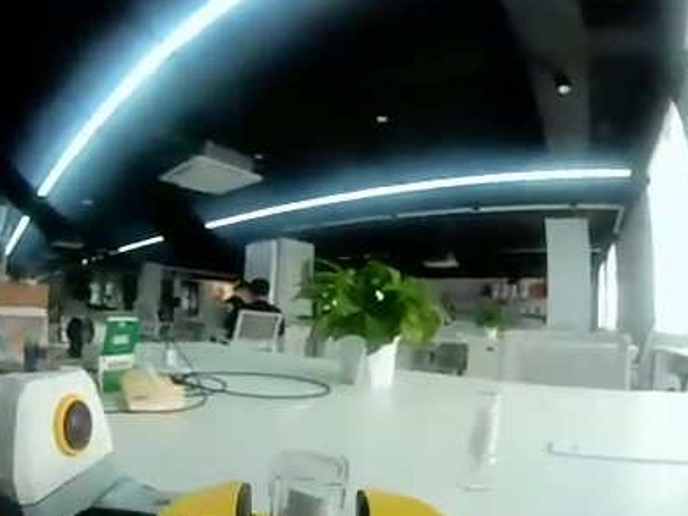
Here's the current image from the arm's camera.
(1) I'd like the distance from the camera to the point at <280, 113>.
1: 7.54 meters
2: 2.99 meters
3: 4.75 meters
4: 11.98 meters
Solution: 2
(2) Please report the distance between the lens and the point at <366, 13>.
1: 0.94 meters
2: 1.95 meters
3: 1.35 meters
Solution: 2
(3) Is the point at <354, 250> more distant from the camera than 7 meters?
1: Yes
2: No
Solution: 2
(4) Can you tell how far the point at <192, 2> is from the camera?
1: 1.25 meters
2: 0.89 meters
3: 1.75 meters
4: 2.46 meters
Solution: 3
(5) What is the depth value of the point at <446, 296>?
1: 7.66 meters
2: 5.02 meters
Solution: 2
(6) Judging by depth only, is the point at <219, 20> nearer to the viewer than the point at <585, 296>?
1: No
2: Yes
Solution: 2
